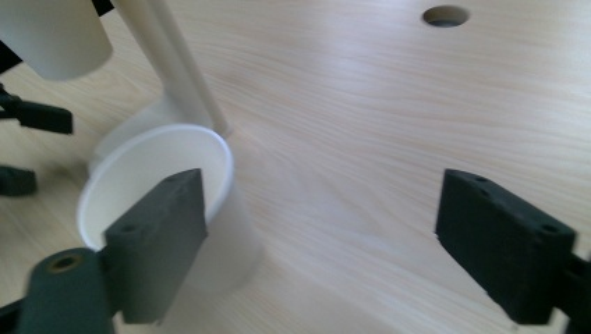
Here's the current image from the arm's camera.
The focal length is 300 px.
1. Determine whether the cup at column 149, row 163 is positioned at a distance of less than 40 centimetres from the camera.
yes
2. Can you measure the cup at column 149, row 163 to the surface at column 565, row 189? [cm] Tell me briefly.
About 26.5 centimetres.
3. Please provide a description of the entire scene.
A white cup is at the left of a light wood-grain surface, between the dark jaws of a gripper. Behind it are a pale upright post and another white, rounded object that is only partly in view. A round hole is visible in the surface toward the upper right.
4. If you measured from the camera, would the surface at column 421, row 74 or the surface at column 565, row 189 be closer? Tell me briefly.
The closer one is the surface at column 565, row 189.
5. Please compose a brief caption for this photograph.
White cup between dark gripper jaws
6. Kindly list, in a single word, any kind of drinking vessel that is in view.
Cup
